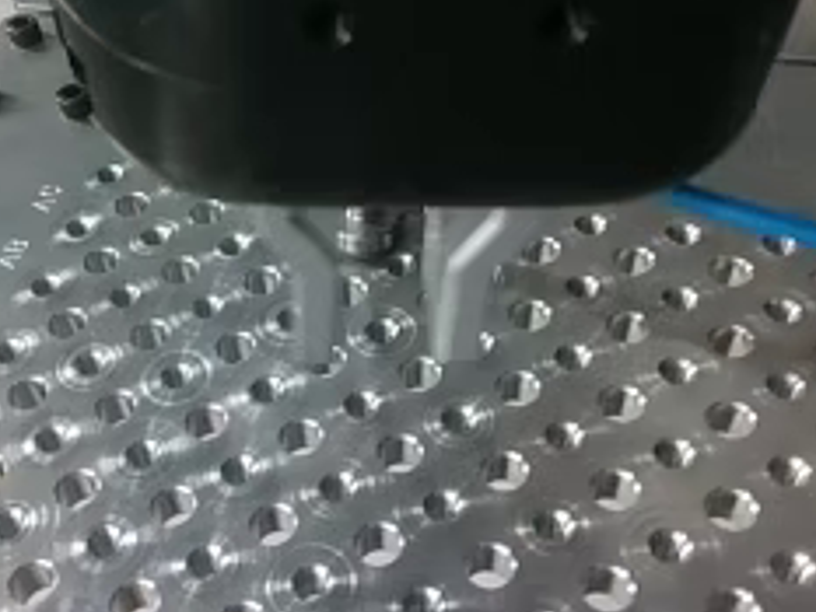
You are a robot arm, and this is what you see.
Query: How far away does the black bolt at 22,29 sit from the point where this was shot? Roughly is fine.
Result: Maybe 321 mm.
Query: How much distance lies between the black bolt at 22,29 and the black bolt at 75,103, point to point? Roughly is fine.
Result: Straight line: 44 mm.
